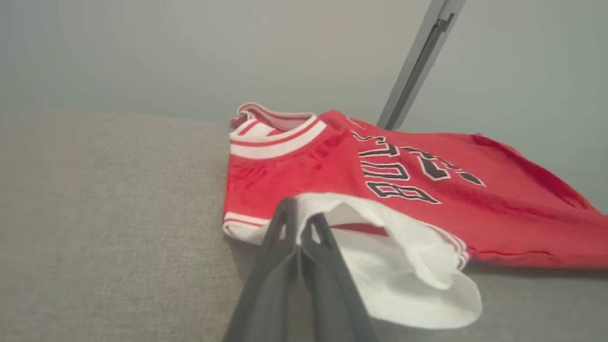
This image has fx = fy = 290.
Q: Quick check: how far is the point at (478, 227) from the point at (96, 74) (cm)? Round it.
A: 62 centimeters
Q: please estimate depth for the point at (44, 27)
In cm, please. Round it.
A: 45 centimeters
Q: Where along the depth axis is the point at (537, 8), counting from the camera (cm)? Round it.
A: 58 centimeters
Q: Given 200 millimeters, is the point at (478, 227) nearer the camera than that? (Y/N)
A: N
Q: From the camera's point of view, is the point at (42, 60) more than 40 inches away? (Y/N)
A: N
